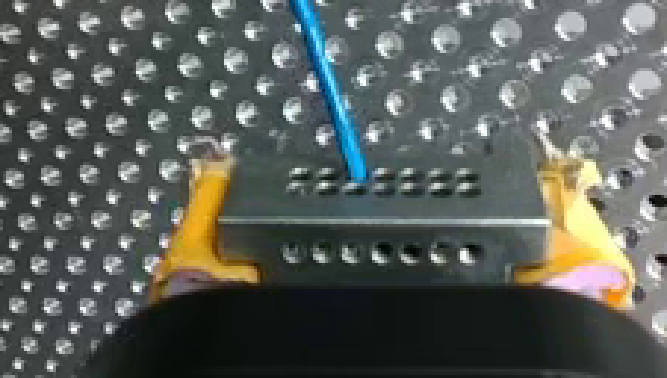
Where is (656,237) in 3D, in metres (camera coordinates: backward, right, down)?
(-0.279, 0.103, 0.016)

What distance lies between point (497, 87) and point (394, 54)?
0.037 meters

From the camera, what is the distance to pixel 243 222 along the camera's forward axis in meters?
0.111

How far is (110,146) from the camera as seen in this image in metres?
0.364

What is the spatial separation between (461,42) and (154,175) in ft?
0.465

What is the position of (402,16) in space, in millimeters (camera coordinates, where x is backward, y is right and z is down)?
(-290, 23, -57)

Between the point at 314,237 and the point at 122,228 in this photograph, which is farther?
the point at 122,228

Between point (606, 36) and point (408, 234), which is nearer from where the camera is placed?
point (408, 234)

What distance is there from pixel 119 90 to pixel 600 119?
0.186 meters

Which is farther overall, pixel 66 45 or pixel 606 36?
pixel 66 45

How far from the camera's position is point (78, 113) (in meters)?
0.365

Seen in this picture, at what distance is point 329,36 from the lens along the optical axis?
1.002 feet

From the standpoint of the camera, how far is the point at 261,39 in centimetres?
31.8

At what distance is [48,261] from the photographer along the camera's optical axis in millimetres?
401

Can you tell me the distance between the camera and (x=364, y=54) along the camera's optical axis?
301mm

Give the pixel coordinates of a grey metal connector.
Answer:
(379, 220)

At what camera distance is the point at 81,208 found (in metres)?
0.382

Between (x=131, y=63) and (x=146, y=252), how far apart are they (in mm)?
80
